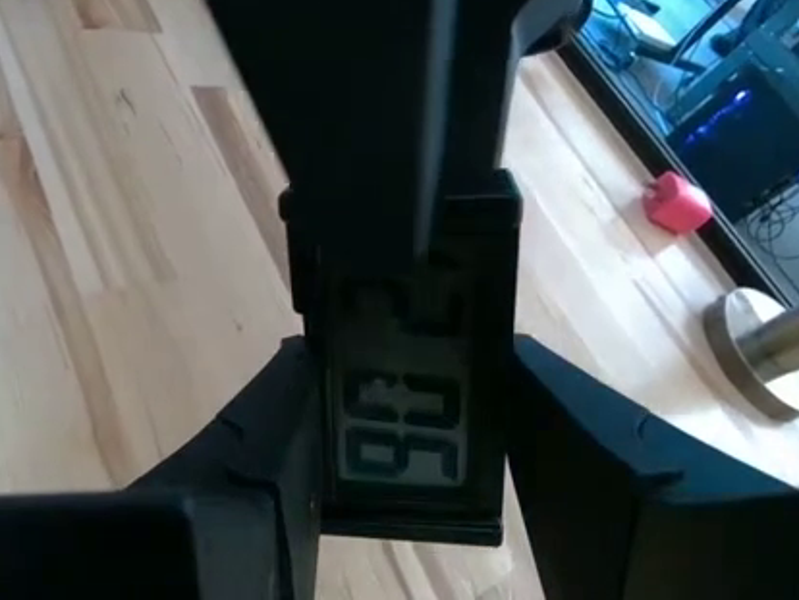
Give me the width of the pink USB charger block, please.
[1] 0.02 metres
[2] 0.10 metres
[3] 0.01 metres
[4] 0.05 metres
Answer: 4
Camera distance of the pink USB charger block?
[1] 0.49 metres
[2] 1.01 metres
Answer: 1
